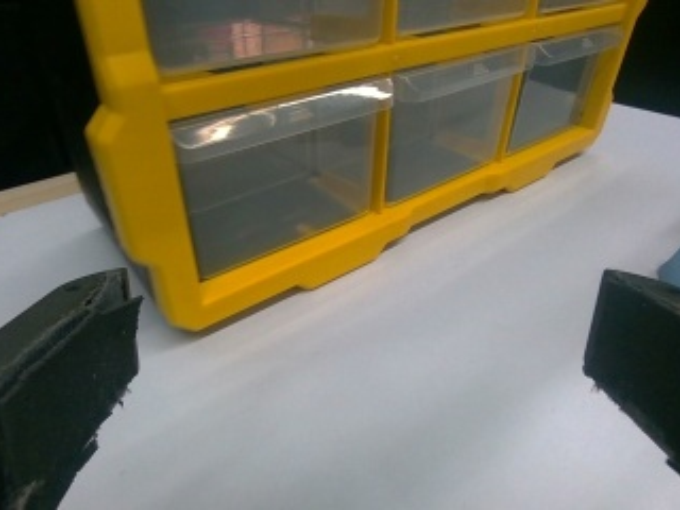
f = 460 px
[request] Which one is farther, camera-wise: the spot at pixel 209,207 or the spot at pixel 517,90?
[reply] the spot at pixel 517,90
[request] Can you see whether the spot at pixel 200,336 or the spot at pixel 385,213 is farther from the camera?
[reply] the spot at pixel 385,213
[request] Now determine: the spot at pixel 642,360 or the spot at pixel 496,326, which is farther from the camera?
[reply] the spot at pixel 496,326
